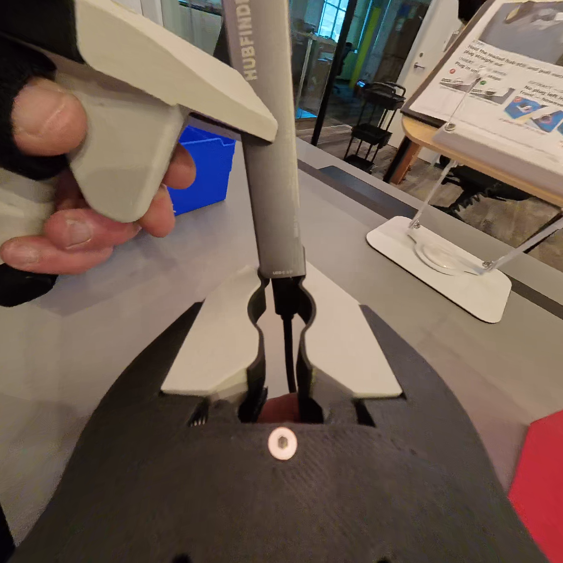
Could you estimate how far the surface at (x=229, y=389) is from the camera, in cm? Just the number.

6.6

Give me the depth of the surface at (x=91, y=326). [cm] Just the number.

21.6

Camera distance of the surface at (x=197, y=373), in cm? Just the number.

6.8

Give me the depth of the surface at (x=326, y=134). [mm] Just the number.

3341

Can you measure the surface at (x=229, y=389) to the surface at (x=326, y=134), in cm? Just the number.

395.0

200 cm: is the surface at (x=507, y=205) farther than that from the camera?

yes

